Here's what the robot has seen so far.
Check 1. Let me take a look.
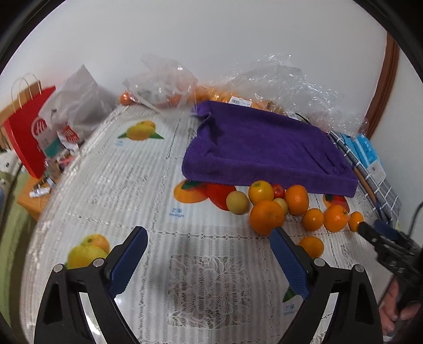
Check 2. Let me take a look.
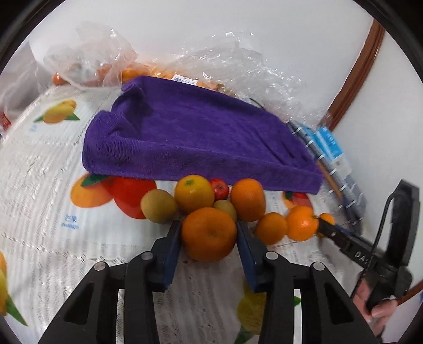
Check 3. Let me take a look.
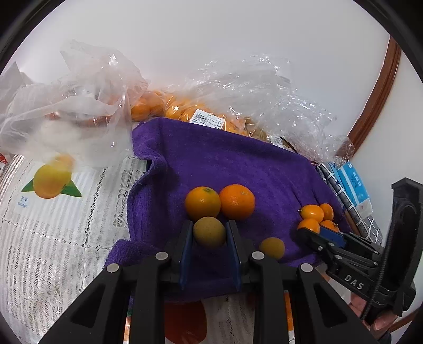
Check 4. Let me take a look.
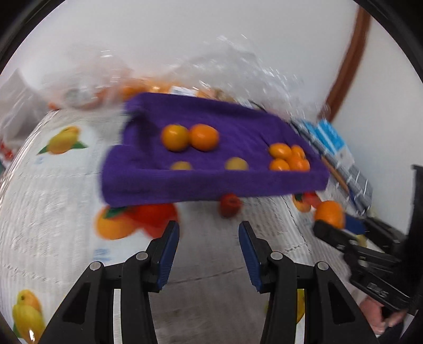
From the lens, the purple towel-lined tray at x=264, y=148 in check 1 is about 29.2 centimetres away.
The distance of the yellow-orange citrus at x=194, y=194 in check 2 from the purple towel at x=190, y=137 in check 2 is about 10.9 centimetres.
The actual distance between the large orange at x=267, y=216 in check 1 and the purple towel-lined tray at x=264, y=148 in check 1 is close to 16.9 centimetres.
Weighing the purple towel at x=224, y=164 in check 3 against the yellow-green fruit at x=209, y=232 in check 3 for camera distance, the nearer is the yellow-green fruit.
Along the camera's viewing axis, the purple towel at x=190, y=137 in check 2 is 20.7 centimetres out.
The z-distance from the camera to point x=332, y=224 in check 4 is 12.0 centimetres.
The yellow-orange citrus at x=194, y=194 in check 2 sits 12.3 centimetres from the camera.
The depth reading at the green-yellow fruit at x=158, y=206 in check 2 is 11.4 centimetres.
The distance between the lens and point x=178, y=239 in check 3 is 9.3 centimetres.
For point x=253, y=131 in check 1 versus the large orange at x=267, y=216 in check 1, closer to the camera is the large orange at x=267, y=216 in check 1.
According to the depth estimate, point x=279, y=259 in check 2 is 6.9 centimetres from the camera.
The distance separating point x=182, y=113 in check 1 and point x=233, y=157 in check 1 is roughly 18.0 centimetres.
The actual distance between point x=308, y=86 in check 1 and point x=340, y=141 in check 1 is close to 22.5 centimetres.
